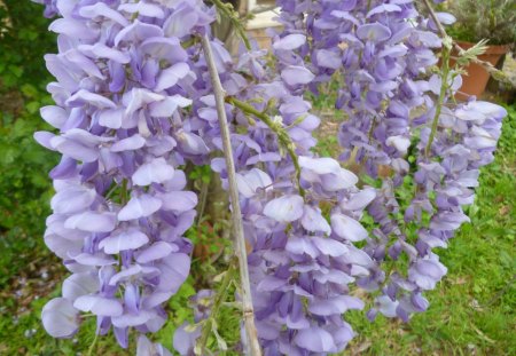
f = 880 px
| width of the green stem @ (440, 96) in scene | 3 mm |
| camera range to the lilac flower petal @ (92, 222) | 348 mm |
| max dimension of the pale lilac petal @ (335, 305) | 24 mm |
| which nearer the green stem @ (440, 96) or the pale lilac petal @ (335, 305) | The pale lilac petal |
